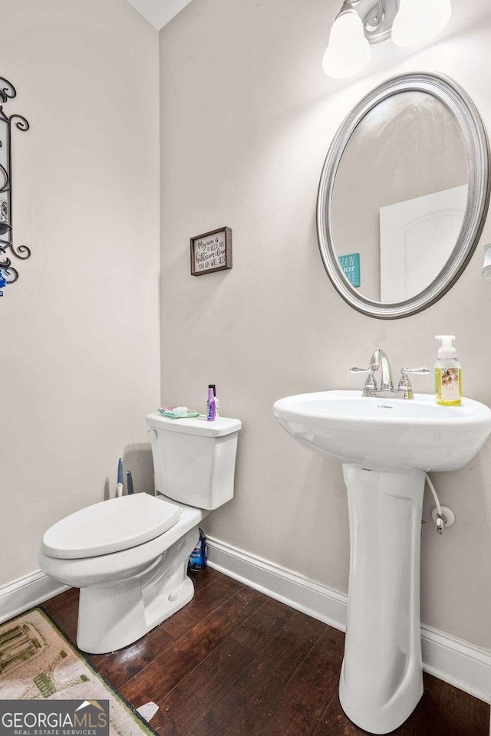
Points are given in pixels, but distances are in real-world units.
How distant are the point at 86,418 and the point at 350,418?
49.1 inches

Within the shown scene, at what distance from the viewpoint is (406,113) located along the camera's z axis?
1.15 meters

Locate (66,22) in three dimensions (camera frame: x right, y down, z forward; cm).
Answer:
(-74, -142, 152)

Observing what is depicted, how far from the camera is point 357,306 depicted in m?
1.24

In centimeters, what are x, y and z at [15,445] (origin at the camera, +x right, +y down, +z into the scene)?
(-87, 29, 139)

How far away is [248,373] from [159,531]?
27.0 inches

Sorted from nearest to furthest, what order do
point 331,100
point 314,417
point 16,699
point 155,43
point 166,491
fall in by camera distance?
point 314,417, point 16,699, point 331,100, point 166,491, point 155,43

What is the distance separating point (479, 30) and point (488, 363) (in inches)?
36.4

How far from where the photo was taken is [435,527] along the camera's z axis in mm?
1116

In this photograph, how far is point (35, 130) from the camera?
56.5 inches

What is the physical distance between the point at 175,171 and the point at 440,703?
227 cm

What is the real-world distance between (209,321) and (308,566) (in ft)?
3.57

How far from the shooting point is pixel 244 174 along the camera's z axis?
1.55 m

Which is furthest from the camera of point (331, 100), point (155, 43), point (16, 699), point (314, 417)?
point (155, 43)

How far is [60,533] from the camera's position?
114 cm

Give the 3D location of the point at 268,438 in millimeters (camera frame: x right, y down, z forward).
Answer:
(92, 286, 1504)

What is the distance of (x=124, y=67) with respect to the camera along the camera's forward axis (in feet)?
5.74

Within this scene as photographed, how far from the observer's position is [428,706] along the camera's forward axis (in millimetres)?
1014

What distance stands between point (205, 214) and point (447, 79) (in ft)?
3.33

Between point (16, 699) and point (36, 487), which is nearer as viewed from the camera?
point (16, 699)

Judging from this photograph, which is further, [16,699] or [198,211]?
[198,211]

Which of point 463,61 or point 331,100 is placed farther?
point 331,100

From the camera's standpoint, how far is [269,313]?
148cm
